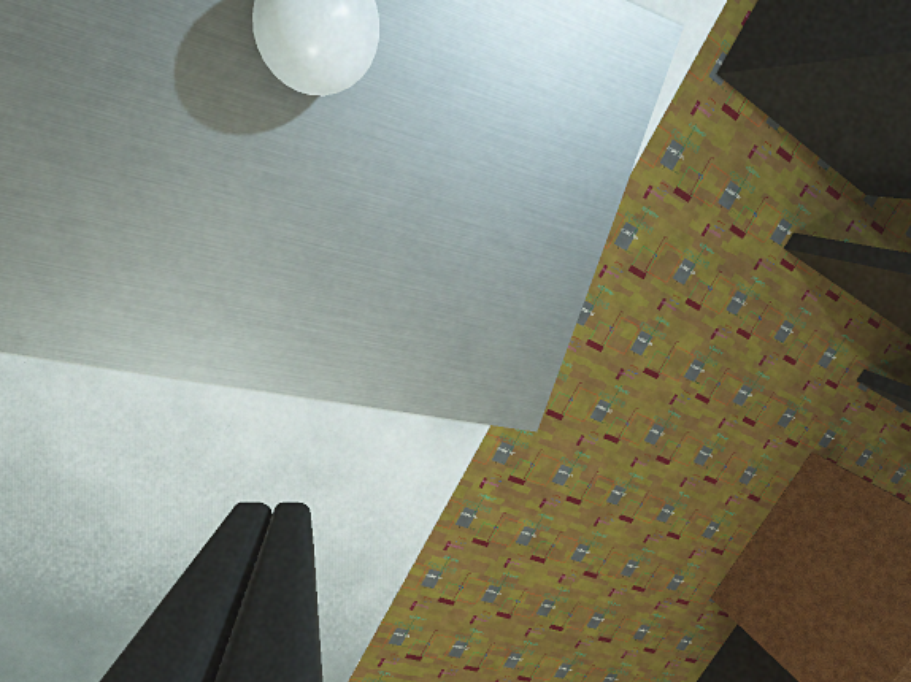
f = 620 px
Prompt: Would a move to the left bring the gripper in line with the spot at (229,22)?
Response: yep

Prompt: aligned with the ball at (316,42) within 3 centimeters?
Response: nope

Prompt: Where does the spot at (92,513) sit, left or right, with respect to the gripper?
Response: left

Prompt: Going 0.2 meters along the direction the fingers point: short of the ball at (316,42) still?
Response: yep

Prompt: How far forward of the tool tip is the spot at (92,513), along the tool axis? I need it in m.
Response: 0.248 meters

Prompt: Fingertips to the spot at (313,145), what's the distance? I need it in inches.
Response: 13.1 inches

